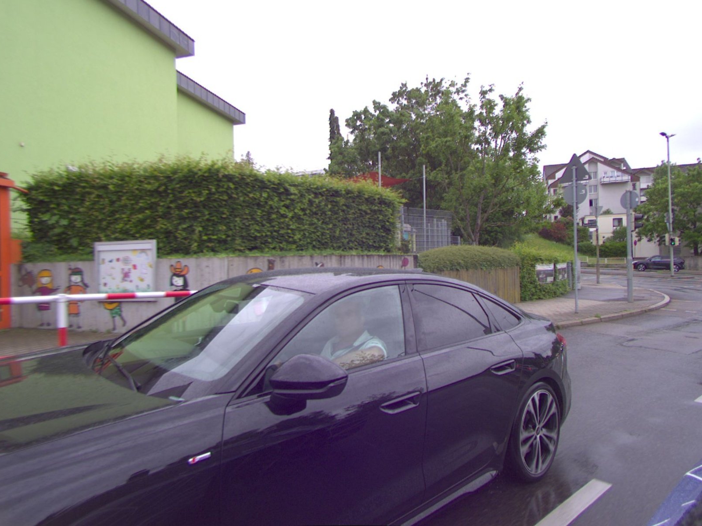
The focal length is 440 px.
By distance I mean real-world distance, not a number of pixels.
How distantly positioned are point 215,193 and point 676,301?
50.9 ft

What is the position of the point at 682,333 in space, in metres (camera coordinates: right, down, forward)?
(6.56, 1.34, 8.65)

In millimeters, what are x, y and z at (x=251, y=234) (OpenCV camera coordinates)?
(-2079, -571, 9030)

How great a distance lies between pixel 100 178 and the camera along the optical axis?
8.81 meters

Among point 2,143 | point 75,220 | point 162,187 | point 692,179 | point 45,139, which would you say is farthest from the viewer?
point 692,179

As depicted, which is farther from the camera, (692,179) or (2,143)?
(692,179)

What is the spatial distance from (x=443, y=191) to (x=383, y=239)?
21.1 meters

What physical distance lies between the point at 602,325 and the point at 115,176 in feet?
35.4

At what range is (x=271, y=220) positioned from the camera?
9255mm

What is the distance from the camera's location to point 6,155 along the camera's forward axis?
1218cm

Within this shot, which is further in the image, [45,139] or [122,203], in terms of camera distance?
[45,139]

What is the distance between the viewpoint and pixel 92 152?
15.0m

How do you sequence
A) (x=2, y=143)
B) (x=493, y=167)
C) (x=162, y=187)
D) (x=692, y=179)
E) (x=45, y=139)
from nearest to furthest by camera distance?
1. (x=162, y=187)
2. (x=2, y=143)
3. (x=45, y=139)
4. (x=493, y=167)
5. (x=692, y=179)

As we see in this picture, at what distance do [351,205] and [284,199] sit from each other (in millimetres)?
1924

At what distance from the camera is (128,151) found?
16538 mm

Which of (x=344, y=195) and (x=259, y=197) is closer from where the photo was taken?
(x=259, y=197)

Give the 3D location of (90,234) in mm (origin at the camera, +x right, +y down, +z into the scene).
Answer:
(-5411, -576, 9024)

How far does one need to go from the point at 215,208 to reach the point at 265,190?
1.14 metres

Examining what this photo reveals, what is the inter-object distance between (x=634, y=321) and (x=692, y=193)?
43965 mm

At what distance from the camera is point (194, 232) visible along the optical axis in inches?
327

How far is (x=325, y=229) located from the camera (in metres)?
10.2

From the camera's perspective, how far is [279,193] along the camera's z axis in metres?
9.33

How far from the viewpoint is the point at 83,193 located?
29.6 feet
